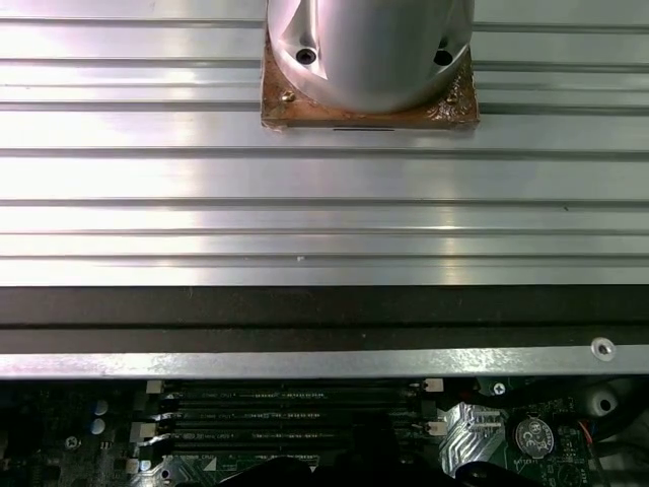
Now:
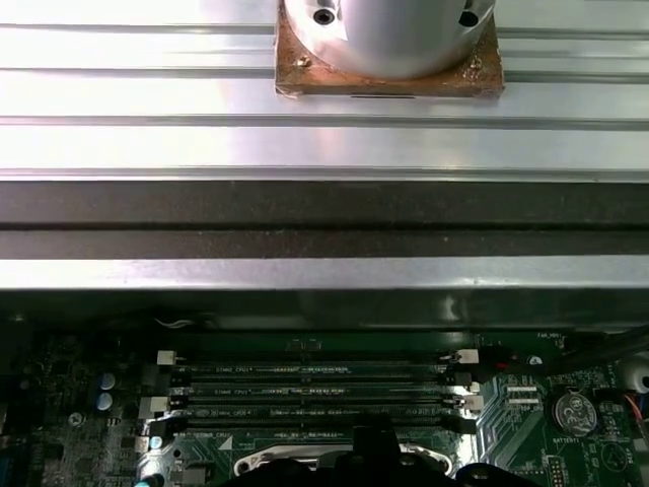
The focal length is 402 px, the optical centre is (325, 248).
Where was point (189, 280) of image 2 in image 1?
[154, 372]
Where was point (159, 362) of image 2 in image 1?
[148, 391]
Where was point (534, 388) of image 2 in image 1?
[498, 412]
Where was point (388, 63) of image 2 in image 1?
[367, 99]
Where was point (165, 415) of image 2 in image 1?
[155, 438]
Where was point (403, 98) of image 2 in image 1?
[382, 131]
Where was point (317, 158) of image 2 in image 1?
[300, 189]
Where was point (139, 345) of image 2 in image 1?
hidden
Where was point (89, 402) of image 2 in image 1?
[84, 426]
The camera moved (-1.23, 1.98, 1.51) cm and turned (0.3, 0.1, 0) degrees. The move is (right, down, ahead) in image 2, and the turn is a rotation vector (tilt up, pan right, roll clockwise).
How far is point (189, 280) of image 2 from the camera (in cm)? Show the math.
In image 1: (154, 372)
Lens distortion: small
Corrected for the turn = (154, 372) rotated by (-0.3, -0.1, 0) degrees = (153, 374)
Disparity in y = 374 − 280 = 94 px
Pixels from centre = 374 − 248 = 126 px
Depth = (focal length × move down − pixels from centre × move ahead) / disparity = (402 × 1.98 − 126 × 1.51) / 94 = (795.96 − 190.26) / 94 = 605.7 / 94 = 6.4 cm
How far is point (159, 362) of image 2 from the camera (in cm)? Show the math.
In image 1: (148, 391)
Lens distortion: small
Corrected for the turn = (148, 391) rotated by (-0.3, -0.1, 0) degrees = (147, 393)
Disparity in y = 393 − 362 = 31 px
Pixels from centre = 393 − 248 = 145 px
Depth = (focal length × move down − pixels from centre × move ahead) / disparity = (402 × 1.98 − 145 × 1.51) / 31 = (795.96 − 218.95) / 31 = 577.01 / 31 = 18.6 cm
